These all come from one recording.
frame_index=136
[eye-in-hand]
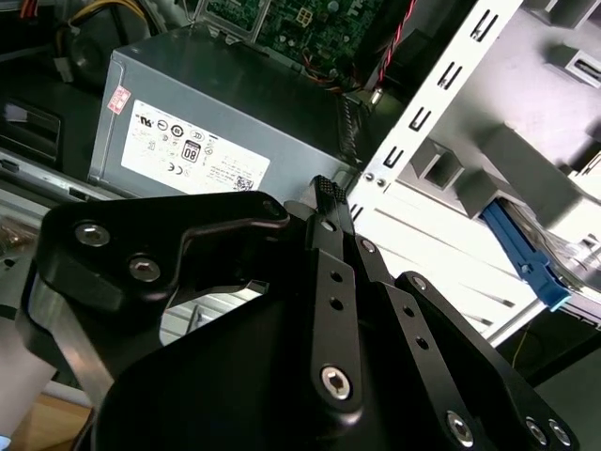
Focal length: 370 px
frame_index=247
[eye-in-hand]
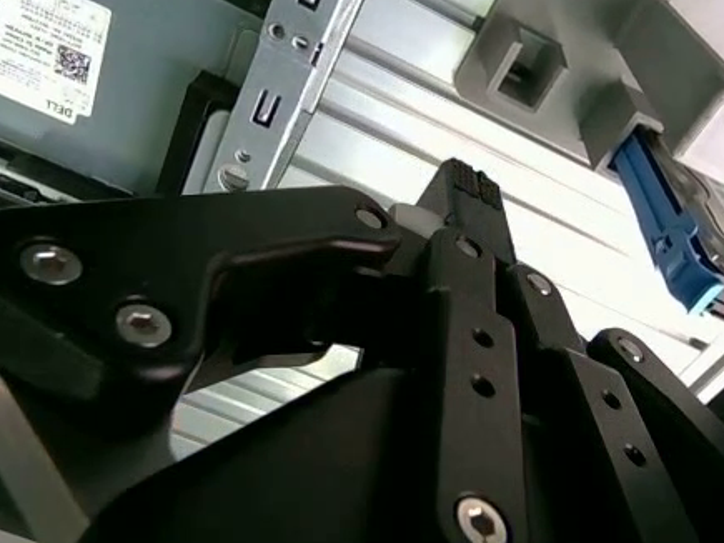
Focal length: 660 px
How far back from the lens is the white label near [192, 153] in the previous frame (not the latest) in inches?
8.2

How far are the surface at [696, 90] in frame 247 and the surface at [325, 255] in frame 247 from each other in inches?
6.8

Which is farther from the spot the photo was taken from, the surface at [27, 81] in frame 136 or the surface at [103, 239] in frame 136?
surface at [27, 81] in frame 136

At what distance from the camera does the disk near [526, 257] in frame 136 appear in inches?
11.1

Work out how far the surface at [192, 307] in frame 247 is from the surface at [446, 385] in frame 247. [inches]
1.3

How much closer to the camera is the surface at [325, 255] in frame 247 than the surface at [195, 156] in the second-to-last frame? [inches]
4.1

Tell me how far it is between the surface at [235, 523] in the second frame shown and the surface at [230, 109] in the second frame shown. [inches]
6.0

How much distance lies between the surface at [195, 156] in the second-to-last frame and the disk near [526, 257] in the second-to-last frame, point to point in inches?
9.9

